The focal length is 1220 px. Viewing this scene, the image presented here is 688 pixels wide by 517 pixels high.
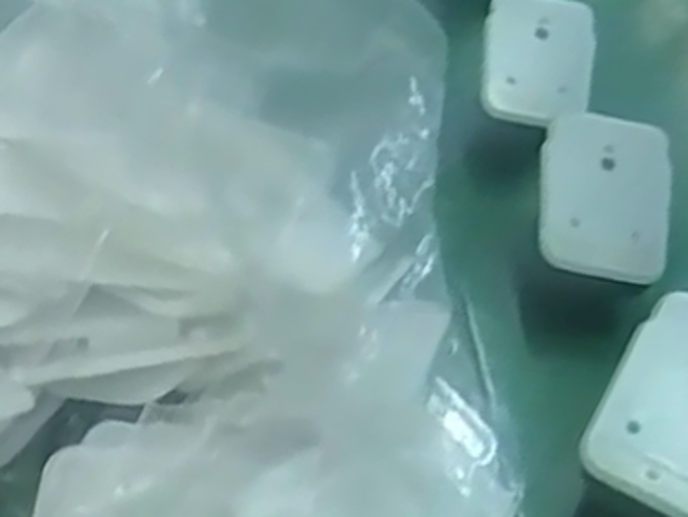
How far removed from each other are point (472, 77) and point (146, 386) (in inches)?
7.80

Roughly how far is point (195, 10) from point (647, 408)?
0.541ft

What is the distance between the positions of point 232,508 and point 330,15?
0.429ft

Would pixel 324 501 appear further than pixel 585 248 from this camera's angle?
No

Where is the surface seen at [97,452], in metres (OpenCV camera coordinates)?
(-0.064, 0.050, 0.312)

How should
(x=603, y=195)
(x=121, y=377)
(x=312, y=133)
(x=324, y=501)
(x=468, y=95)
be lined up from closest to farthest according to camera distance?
(x=324, y=501) → (x=121, y=377) → (x=312, y=133) → (x=603, y=195) → (x=468, y=95)

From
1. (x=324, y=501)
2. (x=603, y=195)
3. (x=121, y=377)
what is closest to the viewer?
(x=324, y=501)

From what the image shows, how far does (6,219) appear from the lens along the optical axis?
328 mm

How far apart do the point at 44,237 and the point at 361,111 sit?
0.097 meters

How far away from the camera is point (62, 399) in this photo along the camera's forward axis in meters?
0.324

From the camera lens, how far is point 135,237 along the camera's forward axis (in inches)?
13.02

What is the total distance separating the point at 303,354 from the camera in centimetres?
31.2

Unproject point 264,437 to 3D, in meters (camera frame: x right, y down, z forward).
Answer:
(-0.020, 0.045, 0.306)

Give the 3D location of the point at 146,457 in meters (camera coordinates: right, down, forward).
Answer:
(-0.050, 0.051, 0.308)

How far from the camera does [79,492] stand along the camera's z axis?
0.993 ft

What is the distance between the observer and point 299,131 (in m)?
0.364

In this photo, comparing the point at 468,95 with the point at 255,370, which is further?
the point at 468,95

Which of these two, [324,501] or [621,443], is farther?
[621,443]

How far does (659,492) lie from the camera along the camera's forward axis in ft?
1.068

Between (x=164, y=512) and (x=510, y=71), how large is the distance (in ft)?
0.799

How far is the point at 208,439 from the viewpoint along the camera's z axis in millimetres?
311

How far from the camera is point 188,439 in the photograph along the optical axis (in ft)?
1.023

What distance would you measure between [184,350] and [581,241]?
14.2 centimetres
